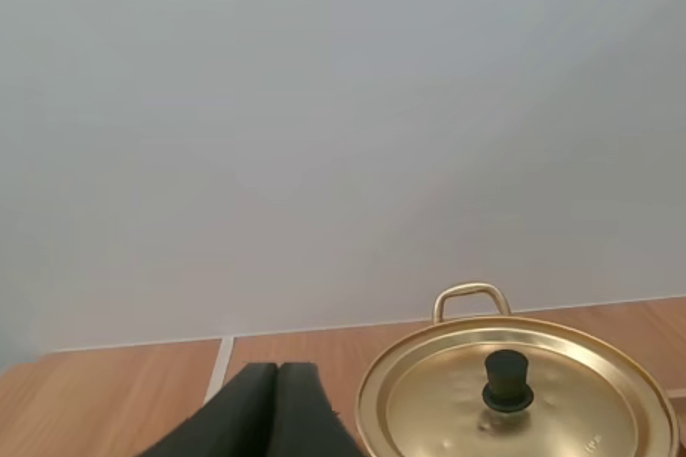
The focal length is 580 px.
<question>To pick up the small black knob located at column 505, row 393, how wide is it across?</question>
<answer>2 centimeters.</answer>
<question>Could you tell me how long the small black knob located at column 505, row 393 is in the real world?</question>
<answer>3 centimeters.</answer>
